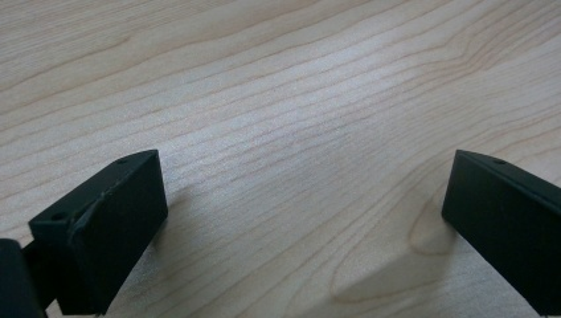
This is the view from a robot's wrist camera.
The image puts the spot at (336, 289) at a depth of 8.7cm.
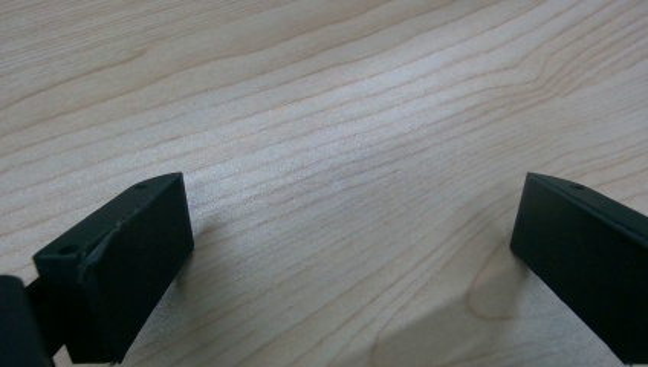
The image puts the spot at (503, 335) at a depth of 8.7cm.
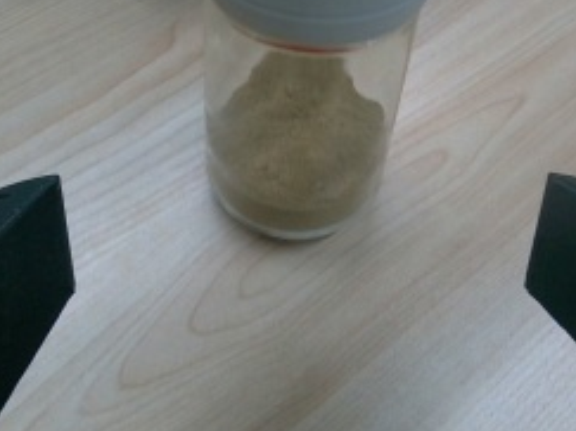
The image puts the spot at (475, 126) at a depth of 22.4cm.
